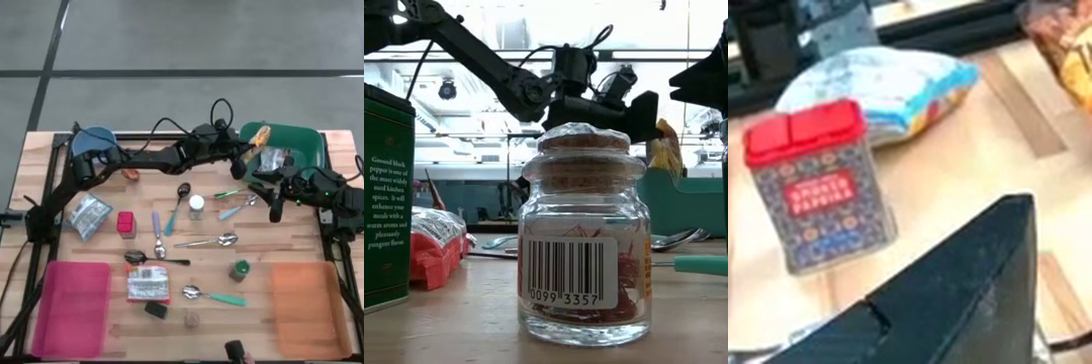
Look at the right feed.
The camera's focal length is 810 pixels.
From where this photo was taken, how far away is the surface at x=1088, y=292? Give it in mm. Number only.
426
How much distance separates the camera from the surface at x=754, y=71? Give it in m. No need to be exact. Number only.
0.71
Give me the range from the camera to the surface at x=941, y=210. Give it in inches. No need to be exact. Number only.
21
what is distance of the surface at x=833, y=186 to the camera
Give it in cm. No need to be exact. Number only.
48
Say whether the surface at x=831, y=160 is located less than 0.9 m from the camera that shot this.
yes
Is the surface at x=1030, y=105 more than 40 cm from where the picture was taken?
yes
